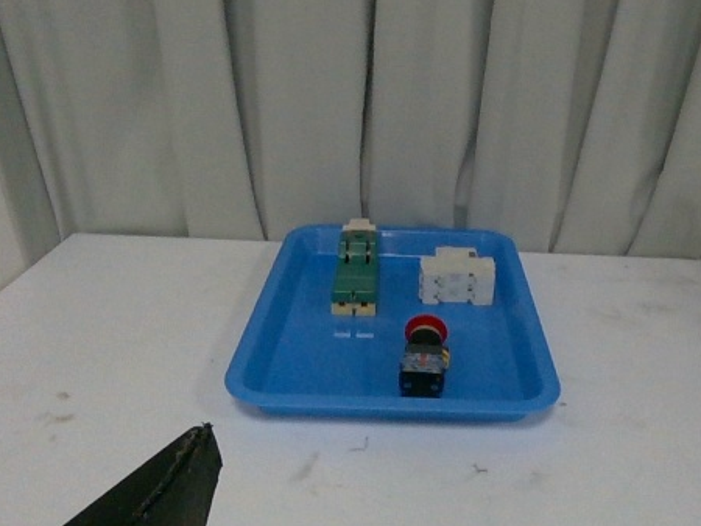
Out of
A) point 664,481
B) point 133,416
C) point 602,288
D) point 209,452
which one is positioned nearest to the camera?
point 209,452

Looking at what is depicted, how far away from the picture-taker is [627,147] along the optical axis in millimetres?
648

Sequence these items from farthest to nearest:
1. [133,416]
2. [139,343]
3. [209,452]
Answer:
[139,343] → [133,416] → [209,452]

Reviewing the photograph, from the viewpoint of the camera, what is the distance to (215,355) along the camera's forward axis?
570 mm

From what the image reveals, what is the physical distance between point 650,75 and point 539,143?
125 millimetres

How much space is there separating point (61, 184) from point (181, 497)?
74.4 cm

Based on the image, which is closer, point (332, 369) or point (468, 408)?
point (468, 408)

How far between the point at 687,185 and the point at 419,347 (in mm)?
377

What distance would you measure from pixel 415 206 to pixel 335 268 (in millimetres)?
134

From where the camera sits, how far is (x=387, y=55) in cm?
62.0

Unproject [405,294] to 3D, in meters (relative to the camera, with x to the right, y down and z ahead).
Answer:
(0.059, 0.034, 0.650)

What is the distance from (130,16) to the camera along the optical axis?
638mm

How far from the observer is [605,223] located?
2.321 ft

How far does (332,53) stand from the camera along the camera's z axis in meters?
0.63

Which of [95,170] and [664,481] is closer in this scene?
[664,481]

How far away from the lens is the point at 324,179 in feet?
2.32

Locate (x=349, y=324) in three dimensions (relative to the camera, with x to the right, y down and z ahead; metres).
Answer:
(0.000, 0.060, 0.604)

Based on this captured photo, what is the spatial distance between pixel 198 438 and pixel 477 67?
595 mm

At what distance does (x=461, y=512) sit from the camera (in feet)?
1.32

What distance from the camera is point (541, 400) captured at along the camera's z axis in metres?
0.46

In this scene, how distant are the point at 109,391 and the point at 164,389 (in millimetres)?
44

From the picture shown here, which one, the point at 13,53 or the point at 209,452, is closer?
the point at 209,452

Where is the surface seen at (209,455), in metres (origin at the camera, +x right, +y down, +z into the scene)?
(-0.022, 0.030, 0.098)
